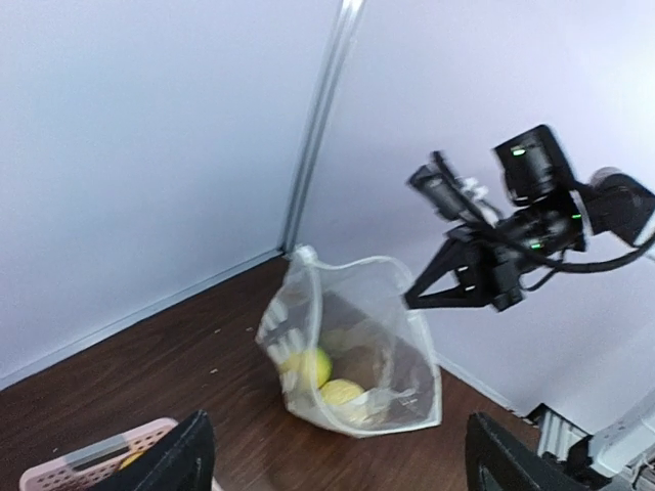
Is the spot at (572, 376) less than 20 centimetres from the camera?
No.
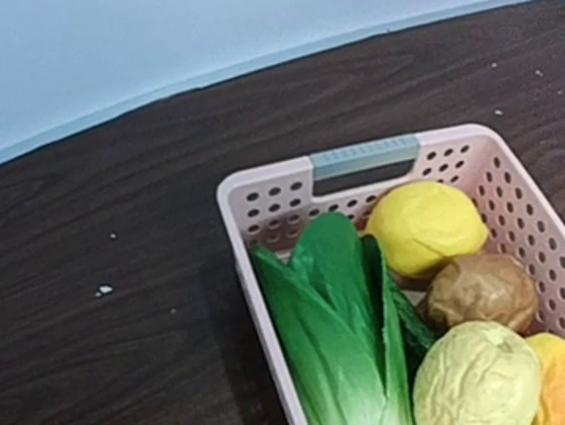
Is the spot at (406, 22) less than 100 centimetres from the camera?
Yes.
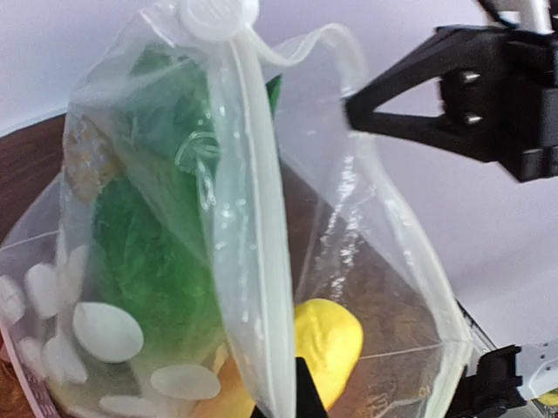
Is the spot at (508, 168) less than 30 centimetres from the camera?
Yes.
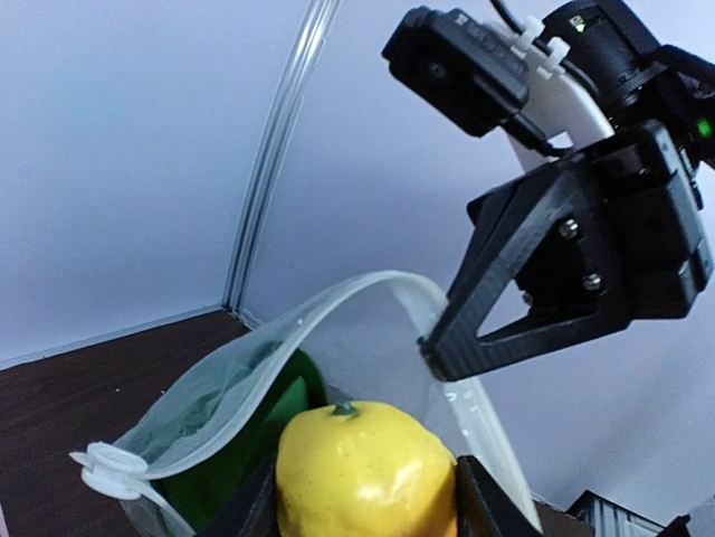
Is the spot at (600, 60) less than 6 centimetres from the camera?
No.
